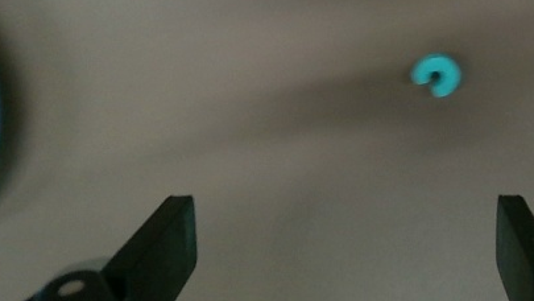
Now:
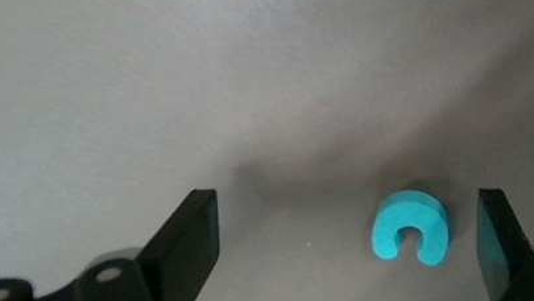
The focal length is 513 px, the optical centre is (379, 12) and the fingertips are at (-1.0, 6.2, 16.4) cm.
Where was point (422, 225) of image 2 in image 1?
[444, 70]
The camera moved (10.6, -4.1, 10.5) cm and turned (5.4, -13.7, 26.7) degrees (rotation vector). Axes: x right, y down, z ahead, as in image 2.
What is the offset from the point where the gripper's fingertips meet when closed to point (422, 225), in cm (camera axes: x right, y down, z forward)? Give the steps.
In image 1: (444, 70)
Lens distortion: small
With the camera's turn undone = (444, 70) rotated by (-5.4, 13.7, -26.7) degrees = (605, 55)
Parallax in x = 605 − 422 = 183 px
Pixels from centre = 605 − 379 = 226 px
Depth = (focal length × move right − pixels from centre × move ahead) / parallax = (513 × 10.6 − 226 × 10.5) / 183 = (5437.8 − 2373) / 183 = 3064.8 / 183 = 16.7 cm
Right of the camera = (x − centre x) × depth / focal length = (422 − 379) × 16.7 / 513 = 1.4 cm
Down from the camera = (y − centre y) × depth / focal length = (225 − 12) × 16.7 / 513 = 6.9 cm
From the fingertips = (right, down, depth) − fingertips = (1.4, 6.9, 16.7) − (-1.0, 6.2, 16.4) = (2.4, 0.7, 0.3) cm
Between the fingers? maybe
